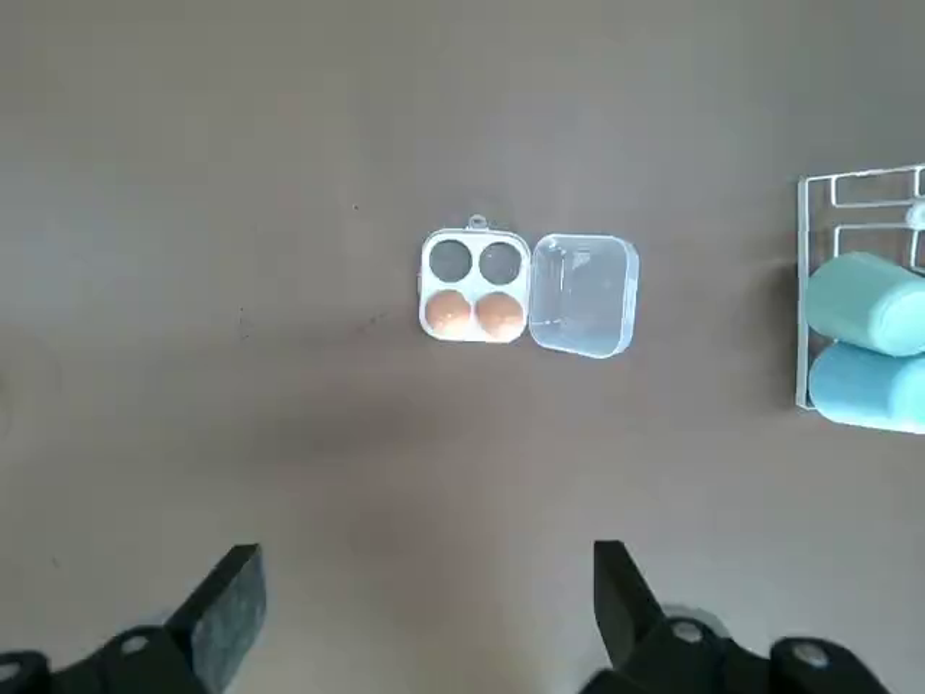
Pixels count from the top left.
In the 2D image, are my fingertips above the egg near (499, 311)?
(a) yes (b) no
(b)
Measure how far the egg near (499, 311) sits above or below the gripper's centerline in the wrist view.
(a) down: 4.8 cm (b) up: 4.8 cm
(b)
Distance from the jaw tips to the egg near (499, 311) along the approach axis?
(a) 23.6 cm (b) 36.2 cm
(b)
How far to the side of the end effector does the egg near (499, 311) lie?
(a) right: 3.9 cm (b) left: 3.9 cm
(a)
